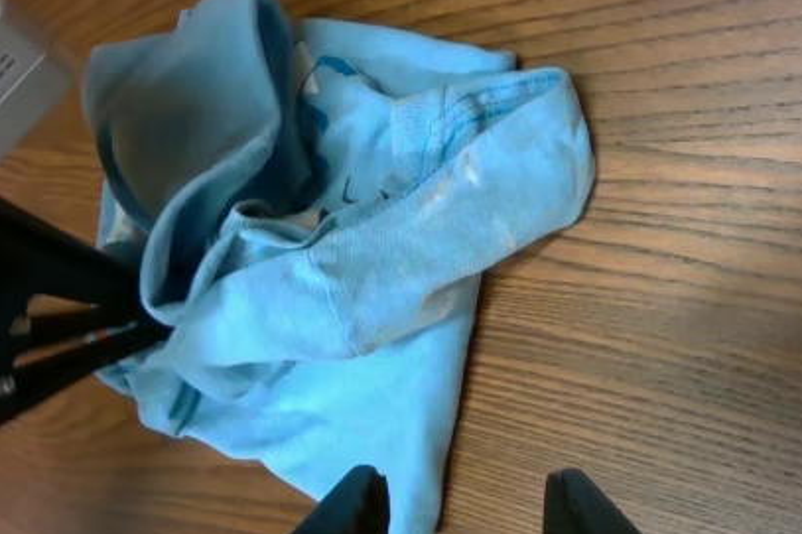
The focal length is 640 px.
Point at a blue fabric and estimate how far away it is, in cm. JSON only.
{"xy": [339, 158], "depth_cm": 26.5}
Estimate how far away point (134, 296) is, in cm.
23.2
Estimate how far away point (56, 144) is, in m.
0.394
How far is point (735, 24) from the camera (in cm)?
20.4
